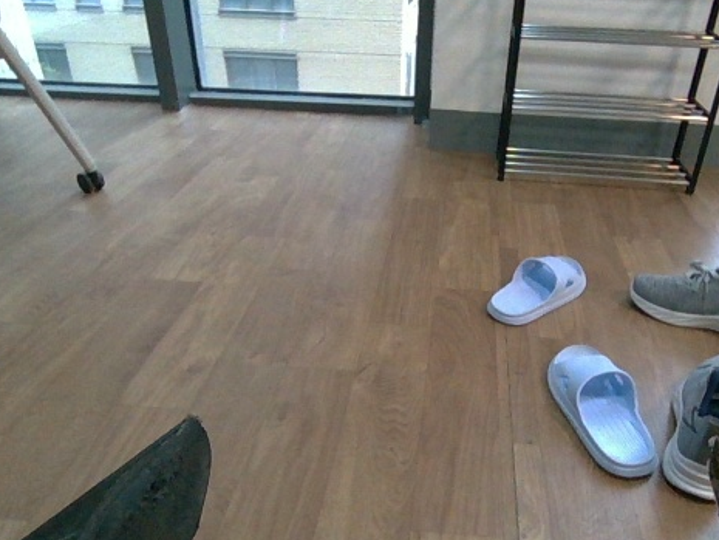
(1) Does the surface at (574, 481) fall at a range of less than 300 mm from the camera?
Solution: no
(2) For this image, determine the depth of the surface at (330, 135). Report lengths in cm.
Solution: 200
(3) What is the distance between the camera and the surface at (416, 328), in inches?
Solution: 39
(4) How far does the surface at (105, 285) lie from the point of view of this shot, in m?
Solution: 1.16
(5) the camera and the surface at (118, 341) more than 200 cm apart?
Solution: no
